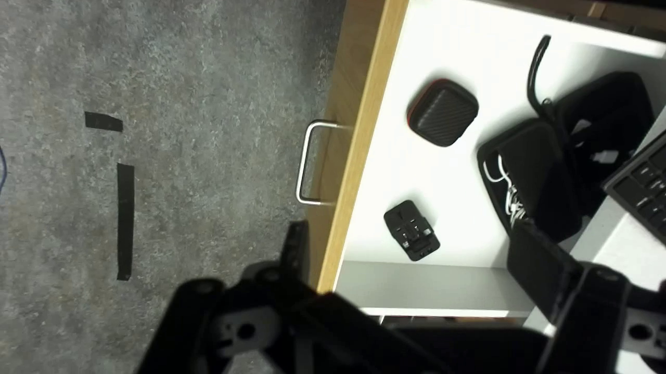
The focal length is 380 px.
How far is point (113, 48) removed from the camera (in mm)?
1030

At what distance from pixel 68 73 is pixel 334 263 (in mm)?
1042

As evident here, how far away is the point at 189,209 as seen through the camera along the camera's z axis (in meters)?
1.326

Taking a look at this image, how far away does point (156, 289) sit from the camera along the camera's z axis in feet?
4.885

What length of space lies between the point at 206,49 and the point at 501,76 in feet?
2.845

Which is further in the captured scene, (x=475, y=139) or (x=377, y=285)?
(x=377, y=285)

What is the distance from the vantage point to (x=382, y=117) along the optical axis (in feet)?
1.517

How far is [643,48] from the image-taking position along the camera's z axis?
359 millimetres

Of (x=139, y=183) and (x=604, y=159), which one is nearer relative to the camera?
(x=604, y=159)

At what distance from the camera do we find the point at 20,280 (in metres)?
1.369

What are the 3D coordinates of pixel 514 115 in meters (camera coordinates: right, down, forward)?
(0.226, -0.092, 0.481)

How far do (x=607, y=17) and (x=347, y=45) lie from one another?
0.296 meters

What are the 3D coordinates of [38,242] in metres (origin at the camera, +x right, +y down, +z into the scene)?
(-1.011, 0.183, 1.301)

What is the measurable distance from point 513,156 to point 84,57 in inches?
43.33

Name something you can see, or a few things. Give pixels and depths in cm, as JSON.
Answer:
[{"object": "square ribbed pouch", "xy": [445, 114], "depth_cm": 44.5}, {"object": "black zip case", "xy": [526, 161], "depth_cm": 48.5}, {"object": "silver bar handle", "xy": [303, 161], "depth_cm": 43.6}, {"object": "boxy black gadget", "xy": [411, 231], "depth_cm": 51.9}]

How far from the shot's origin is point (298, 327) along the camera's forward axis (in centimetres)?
9.0

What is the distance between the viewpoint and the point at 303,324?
0.291 ft

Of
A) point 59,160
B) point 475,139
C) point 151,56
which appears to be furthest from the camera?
point 59,160
